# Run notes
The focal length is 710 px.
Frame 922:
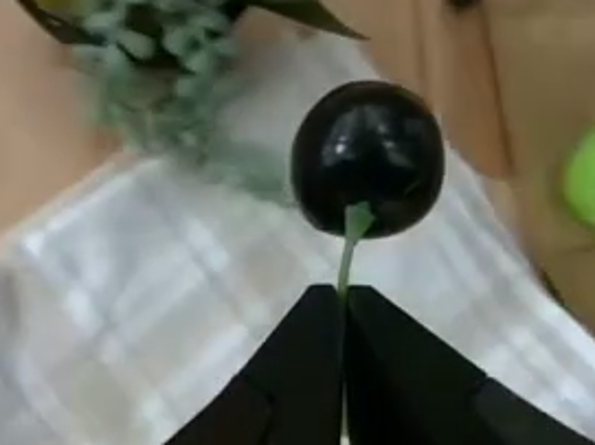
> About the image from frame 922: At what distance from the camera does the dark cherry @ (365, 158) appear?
Estimated at 10.3 cm.
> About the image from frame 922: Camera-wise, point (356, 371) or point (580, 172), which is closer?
The nearer one is point (356, 371).
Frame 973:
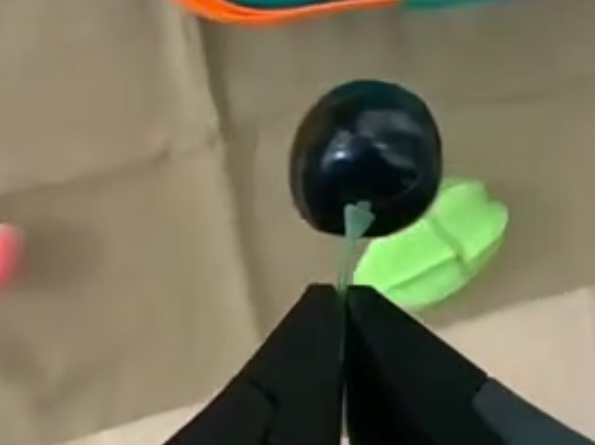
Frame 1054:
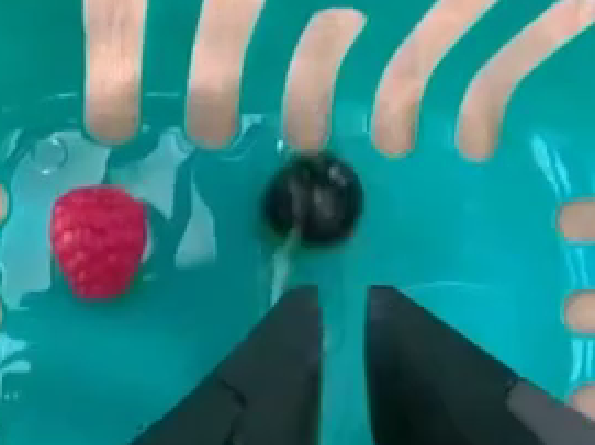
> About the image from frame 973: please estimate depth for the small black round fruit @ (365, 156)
10.3 cm.
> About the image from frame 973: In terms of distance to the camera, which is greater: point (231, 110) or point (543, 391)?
It's point (543, 391).
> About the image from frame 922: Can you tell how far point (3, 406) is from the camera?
About 23.8 cm.
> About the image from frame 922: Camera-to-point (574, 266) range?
Looks like 30.7 cm.
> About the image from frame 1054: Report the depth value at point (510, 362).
Depth: 20.8 cm.
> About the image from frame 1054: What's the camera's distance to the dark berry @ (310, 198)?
Roughly 19.4 cm from the viewpoint.
